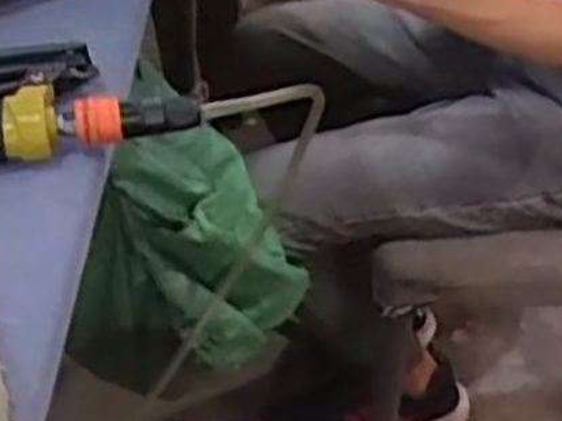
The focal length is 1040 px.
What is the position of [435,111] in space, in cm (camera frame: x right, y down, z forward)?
(15.8, -10.2, 105.2)

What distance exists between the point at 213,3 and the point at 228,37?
0.279 ft

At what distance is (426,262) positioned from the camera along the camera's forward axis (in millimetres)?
1014

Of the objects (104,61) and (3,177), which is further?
(104,61)

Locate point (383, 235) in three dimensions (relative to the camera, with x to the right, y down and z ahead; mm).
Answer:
(102, 24, 1023)

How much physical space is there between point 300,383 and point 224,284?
44.5 cm

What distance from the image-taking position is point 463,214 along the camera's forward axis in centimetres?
100.4

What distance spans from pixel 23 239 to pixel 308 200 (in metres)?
0.44

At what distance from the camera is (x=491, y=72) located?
1.07 metres

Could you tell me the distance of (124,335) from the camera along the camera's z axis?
940 millimetres

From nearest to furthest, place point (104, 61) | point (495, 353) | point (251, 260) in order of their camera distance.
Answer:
point (104, 61) → point (251, 260) → point (495, 353)

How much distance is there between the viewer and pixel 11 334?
52.6cm

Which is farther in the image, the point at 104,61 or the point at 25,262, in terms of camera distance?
the point at 104,61

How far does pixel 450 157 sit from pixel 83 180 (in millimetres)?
472

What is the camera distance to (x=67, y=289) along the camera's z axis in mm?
562

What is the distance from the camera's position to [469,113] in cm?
104.4

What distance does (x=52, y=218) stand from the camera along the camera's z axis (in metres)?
0.60

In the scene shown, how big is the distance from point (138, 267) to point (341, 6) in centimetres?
52.0

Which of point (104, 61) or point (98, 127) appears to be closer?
point (98, 127)

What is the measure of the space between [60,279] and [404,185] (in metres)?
0.48

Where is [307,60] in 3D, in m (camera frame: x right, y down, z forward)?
(0.036, -0.206, 1.409)

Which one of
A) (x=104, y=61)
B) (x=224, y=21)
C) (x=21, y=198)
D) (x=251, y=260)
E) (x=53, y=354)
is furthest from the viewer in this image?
(x=224, y=21)

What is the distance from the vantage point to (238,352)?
943 mm
